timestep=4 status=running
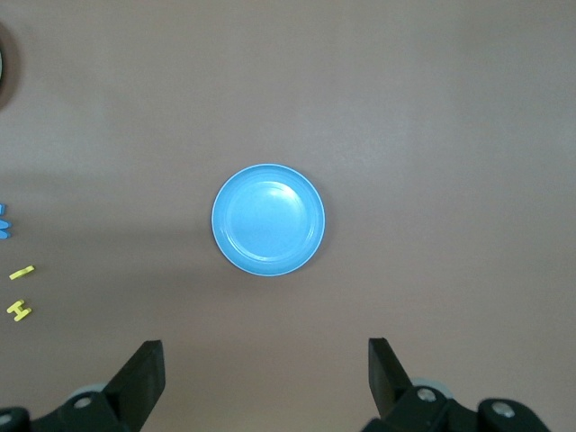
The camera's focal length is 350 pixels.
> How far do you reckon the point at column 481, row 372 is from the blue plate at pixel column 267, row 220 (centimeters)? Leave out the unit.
49.9
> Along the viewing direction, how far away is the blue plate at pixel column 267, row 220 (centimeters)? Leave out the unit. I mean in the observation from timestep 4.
62.6
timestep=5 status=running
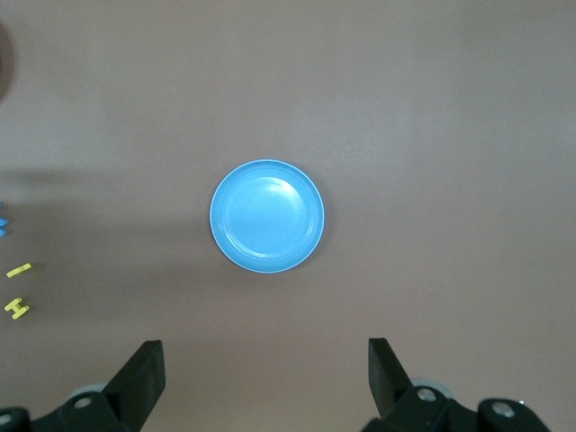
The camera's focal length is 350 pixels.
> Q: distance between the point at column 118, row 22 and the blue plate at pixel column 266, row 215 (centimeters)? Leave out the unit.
41.6
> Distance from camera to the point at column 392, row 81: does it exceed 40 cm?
yes
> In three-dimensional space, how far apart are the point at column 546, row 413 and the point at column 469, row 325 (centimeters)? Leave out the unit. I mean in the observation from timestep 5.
23.5
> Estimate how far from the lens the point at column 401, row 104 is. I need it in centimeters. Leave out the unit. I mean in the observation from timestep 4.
60.8
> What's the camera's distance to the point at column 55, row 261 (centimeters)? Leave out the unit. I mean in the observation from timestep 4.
64.2
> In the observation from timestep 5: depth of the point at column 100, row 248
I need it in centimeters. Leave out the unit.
63.4
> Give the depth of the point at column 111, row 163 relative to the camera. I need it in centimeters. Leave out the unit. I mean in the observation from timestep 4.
62.2
